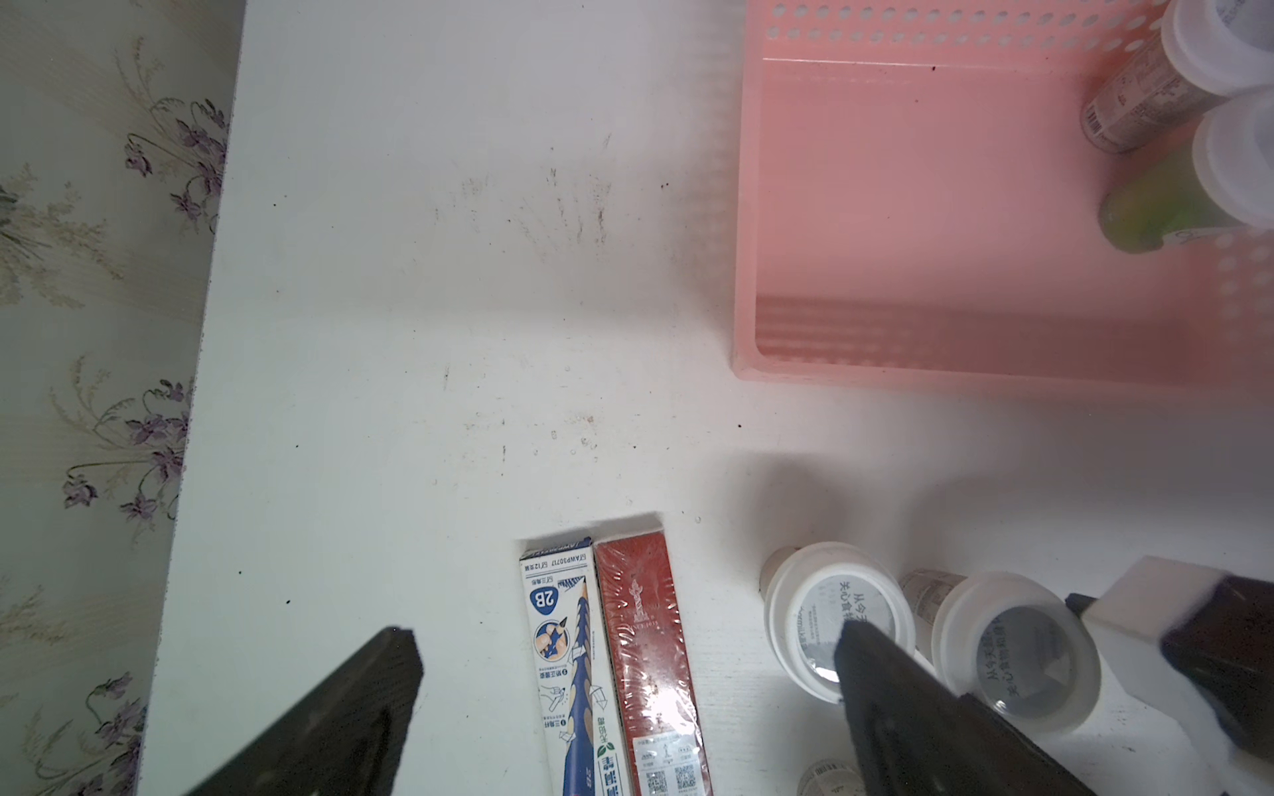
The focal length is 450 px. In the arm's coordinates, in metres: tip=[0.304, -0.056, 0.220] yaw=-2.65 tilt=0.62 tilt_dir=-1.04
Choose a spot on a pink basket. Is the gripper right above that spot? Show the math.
Pink basket: at (931, 266)
Spot straight below the gripper: (639, 522)
Error right in the image ≈ 0.208 m
Error up in the image ≈ 0.164 m
Image right, in the arm's axes = (cos(yaw), sin(yaw)) = (cos(-2.65), sin(-2.65)) = (-0.882, -0.472)
Image up, in the arm's axes = (-sin(yaw), cos(yaw)) = (0.472, -0.882)
Move = error right · image right + error up · image up = 0.208 · (-0.882, -0.472) + 0.164 · (0.472, -0.882) = (-0.106, -0.243) m
Goal = tip + move = (0.304, -0.056) + (-0.106, -0.243) = (0.198, -0.299) m
Length of the move = √((-0.106)² + (-0.243)²) = 0.265 m
Lined up (within 0.02 m)? 0.265 ≥ 0.02, so no
